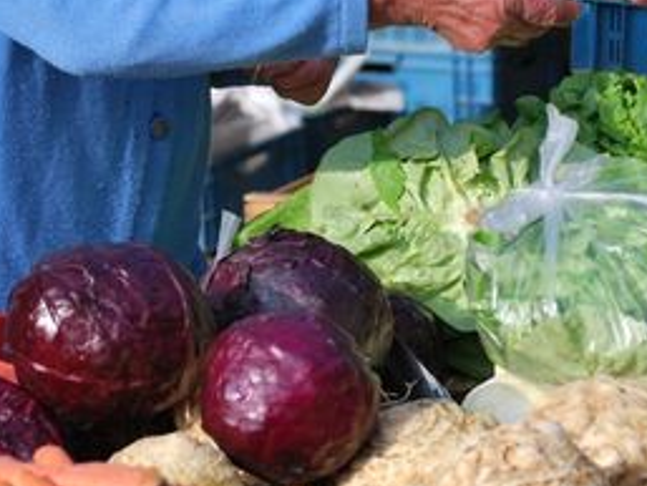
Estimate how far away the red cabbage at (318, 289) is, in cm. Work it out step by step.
Endpoints: (207, 277), (393, 322)
Actual span ≈ 23.0 cm
Span in pixels = √((393 - 207)² + (322 - 277)²) = 191 px
Focal length ≈ 2040 px
Depth = focal length · actual span / span in pixels = 2040 · 23.0 / 191 = 245.7 cm
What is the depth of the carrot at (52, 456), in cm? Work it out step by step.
Endpoints: (30, 459), (73, 459)
Actual span ≈ 4.3 cm
Span in pixels = 73 - 30 = 43 px
Depth = focal length · actual span / span in pixels = 2040 · 4.3 / 43 = 204.0 cm
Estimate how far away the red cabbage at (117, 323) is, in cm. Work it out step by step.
Endpoints: (3, 338), (205, 338)
Actual span ≈ 22.0 cm
Span in pixels = 205 - 3 = 202 px
Depth = focal length · actual span / span in pixels = 2040 · 22.0 / 202 = 222.2 cm
